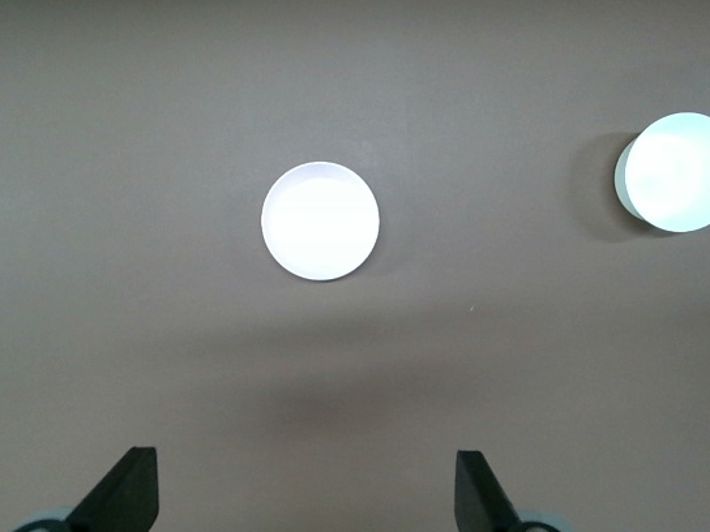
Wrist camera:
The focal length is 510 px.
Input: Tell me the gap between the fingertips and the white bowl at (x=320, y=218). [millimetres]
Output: 402 millimeters
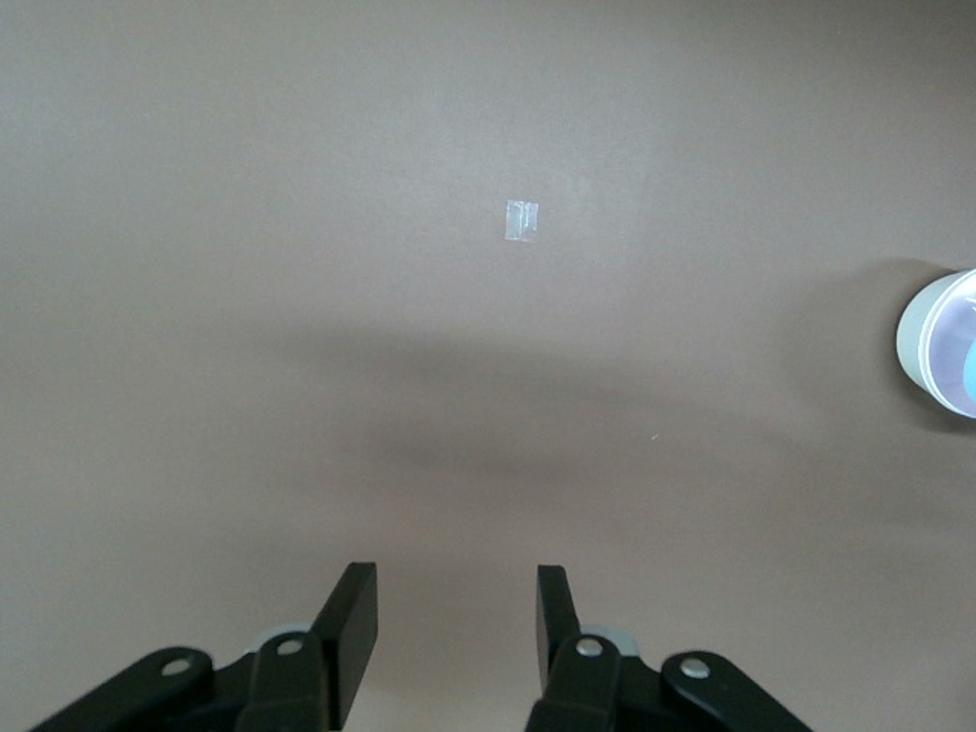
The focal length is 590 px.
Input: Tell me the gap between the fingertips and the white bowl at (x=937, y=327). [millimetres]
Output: 450 millimeters
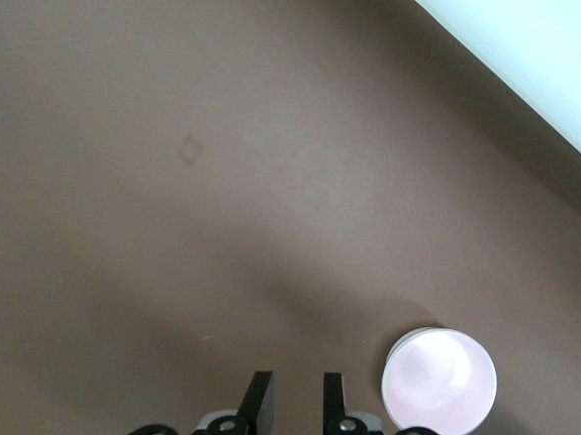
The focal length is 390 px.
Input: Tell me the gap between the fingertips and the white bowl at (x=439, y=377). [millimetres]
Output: 326 millimeters
